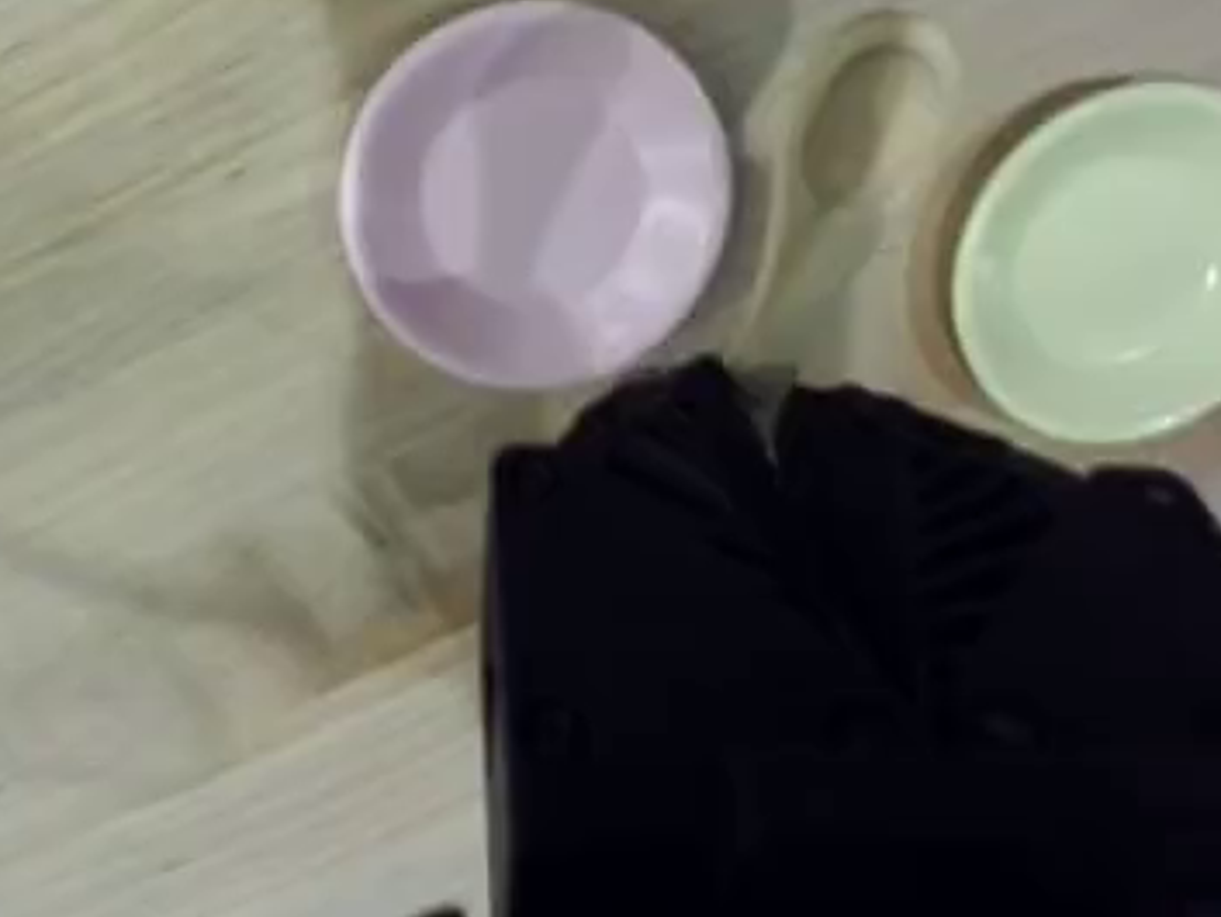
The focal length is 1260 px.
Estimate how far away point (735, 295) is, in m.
0.28
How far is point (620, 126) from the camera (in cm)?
25.5
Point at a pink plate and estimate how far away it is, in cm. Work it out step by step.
Location: (537, 192)
Edge pixels: (340, 195), (735, 195)
Apparent span = 735 - 340 = 395 px
True span: about 8.0 cm
Depth = focal length * true span / apparent span = 1260 * 8.0 / 395 = 25.5 cm
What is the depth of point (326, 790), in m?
0.30
